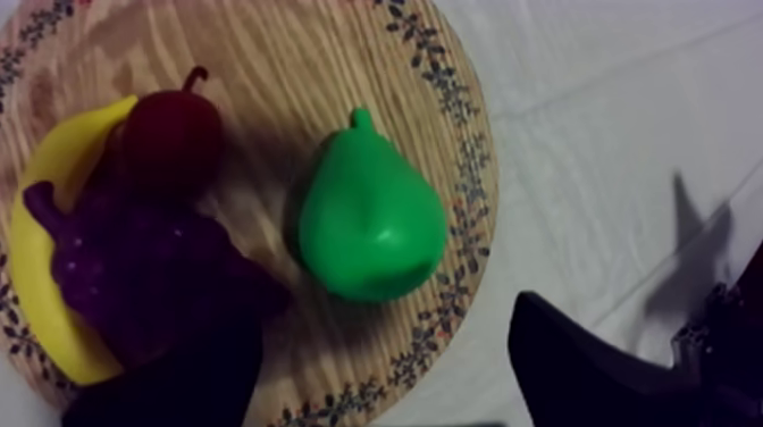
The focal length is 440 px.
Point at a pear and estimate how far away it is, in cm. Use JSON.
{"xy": [369, 222], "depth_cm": 18.2}
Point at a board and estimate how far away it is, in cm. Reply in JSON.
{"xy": [284, 69], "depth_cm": 22.9}
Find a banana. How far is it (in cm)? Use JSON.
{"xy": [40, 261], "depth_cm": 16.0}
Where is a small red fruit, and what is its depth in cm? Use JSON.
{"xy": [169, 136], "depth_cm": 17.0}
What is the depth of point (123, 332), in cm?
16.5
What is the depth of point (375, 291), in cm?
19.3
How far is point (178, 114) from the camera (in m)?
0.171
